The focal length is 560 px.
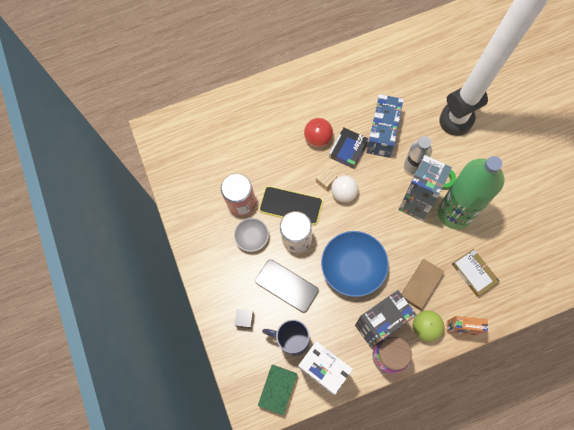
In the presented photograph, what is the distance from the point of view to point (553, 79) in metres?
1.48

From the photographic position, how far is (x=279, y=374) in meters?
1.25

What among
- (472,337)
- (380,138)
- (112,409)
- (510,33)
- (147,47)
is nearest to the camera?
(112,409)

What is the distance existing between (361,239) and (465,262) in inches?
9.76

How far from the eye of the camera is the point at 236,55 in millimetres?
2527

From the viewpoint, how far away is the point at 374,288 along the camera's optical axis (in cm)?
128.8

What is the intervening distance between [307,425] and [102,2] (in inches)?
83.16

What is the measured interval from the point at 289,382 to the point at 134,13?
6.697ft

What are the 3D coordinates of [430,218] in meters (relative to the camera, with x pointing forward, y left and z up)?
(1.378, -0.354, -0.008)

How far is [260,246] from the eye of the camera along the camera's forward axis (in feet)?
4.45

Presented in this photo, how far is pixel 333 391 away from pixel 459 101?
0.72m

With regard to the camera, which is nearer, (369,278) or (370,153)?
(369,278)

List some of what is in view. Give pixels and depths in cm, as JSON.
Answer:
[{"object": "can", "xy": [239, 193], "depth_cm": 130.3}, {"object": "box", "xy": [475, 272], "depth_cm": 131.1}, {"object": "jar", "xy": [392, 355], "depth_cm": 116.8}]

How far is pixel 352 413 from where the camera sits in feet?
6.69

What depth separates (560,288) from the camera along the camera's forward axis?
4.301ft

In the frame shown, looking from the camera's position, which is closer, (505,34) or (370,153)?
(505,34)

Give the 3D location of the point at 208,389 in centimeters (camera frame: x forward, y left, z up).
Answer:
(168.0, 23.7, -52.6)

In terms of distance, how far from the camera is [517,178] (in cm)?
139.9
